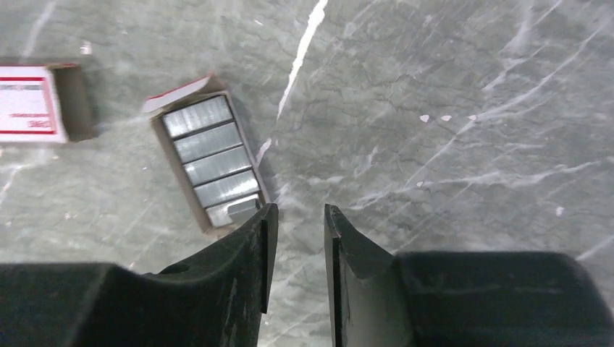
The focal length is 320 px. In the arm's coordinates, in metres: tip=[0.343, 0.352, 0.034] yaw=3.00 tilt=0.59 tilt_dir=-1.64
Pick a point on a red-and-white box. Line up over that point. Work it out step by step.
Red-and-white box: pixel (45, 111)
Spot straight below the gripper: (305, 192)
Gap right in the image ≈ -0.123 m
Gap up in the image ≈ 0.045 m
Image right, in the arm's axes = (cos(yaw), sin(yaw)) = (cos(3.00), sin(3.00)) = (-0.990, 0.141)
Image up, in the arm's axes = (-sin(yaw), cos(yaw)) = (-0.141, -0.990)
Move = gap right * image right + gap up * image up = -0.123 * (-0.990, 0.141) + 0.045 * (-0.141, -0.990) = (0.115, -0.062) m
Target = tip + move = (0.343, 0.352) + (0.115, -0.062) = (0.458, 0.290) m
Distance to move = sqrt(0.115^2 + (-0.062)^2) = 0.131 m
Lined up to begin with (within 0.02 m)? 0.131 >= 0.02, so no
